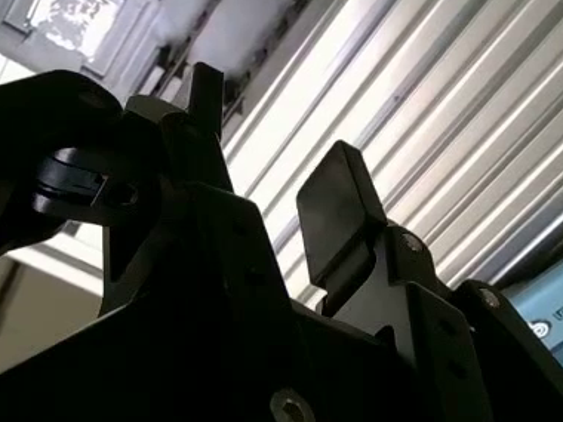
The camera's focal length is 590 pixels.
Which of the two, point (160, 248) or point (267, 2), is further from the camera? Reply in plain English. Ranking point (160, 248) and point (267, 2) by depth, the farther comes out as point (267, 2).
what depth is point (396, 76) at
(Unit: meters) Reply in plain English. From where the picture was taken, point (396, 76) is about 0.317 meters away.
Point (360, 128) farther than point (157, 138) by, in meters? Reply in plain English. Taking point (157, 138) as the reference, point (360, 128) is farther away by 0.223 meters.
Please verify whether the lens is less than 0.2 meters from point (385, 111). no
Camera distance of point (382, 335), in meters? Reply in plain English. Point (382, 335) sits 0.102 meters from the camera.
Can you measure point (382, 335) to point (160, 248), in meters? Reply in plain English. The distance from point (382, 335) to point (160, 248) is 0.040 meters.
